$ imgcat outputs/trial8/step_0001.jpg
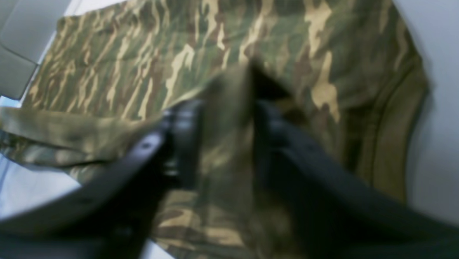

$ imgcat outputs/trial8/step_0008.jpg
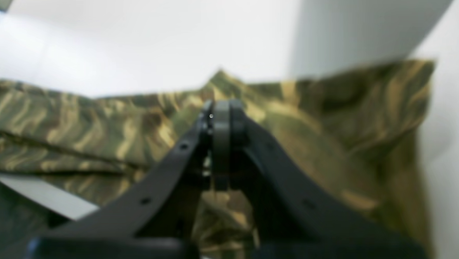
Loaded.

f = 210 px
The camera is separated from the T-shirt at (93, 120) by 11.5 inches.
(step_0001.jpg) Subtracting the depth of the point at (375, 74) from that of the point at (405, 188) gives -1.1 inches.
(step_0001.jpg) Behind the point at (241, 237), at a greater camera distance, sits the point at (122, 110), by 6.1 inches.
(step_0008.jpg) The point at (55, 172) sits 11.7 inches from the camera.
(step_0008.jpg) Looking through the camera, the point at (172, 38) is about 11.4 inches away.
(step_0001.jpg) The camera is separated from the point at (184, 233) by 6.7 inches.
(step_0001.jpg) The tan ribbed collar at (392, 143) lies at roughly 5.9 inches from the camera.
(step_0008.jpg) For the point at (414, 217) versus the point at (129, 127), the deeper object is the point at (129, 127).
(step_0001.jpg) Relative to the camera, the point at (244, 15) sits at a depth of 10.0 inches.
